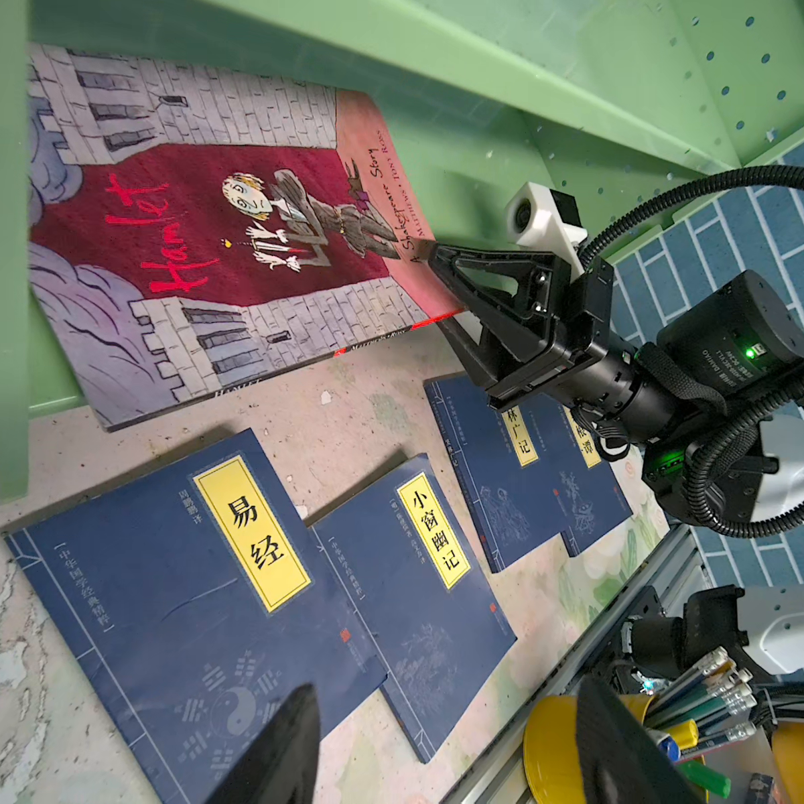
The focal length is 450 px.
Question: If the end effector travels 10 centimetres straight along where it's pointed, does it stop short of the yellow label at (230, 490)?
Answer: yes

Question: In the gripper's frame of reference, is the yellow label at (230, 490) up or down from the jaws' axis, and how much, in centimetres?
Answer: down: 6.7

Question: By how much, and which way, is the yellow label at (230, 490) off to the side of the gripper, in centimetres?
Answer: left: 13.4

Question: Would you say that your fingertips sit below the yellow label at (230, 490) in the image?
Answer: yes

